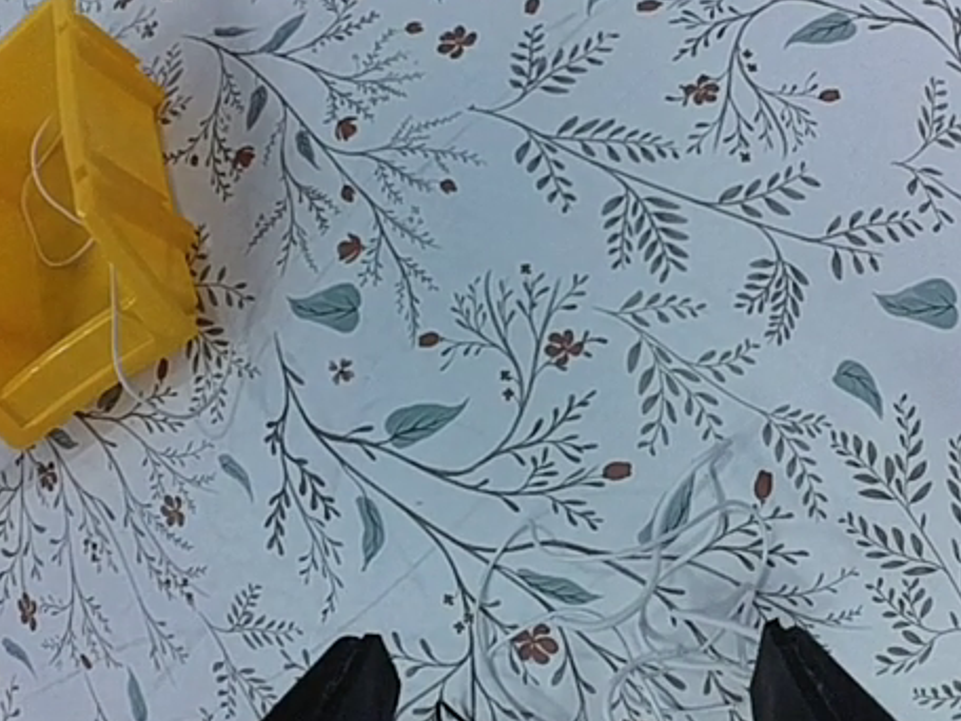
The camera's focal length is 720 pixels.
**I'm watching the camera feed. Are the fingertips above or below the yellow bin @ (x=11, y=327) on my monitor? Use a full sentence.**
The fingertips appear below the yellow bin @ (x=11, y=327) in the picture.

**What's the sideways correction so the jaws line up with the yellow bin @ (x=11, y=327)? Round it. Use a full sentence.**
Lining my fingers up with the yellow bin @ (x=11, y=327) takes a sideways move of 10 in left.

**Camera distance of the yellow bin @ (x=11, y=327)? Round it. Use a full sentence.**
The yellow bin @ (x=11, y=327) appears at a camera distance of 11 in.

